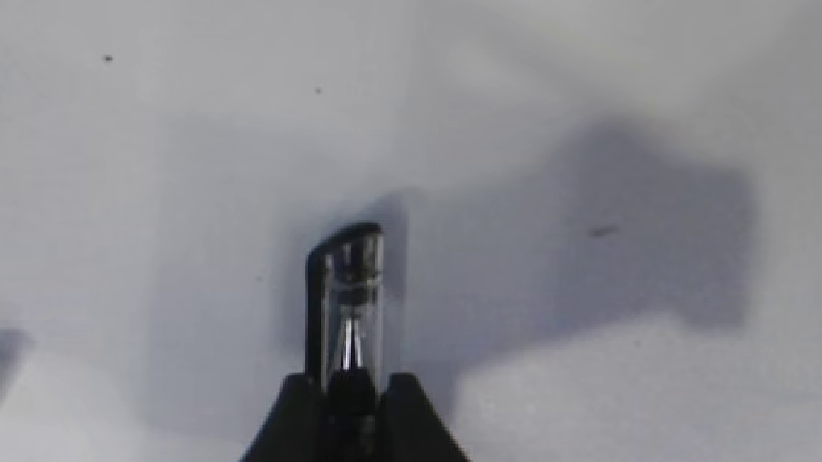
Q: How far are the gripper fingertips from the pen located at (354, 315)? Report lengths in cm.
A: about 1.4 centimeters
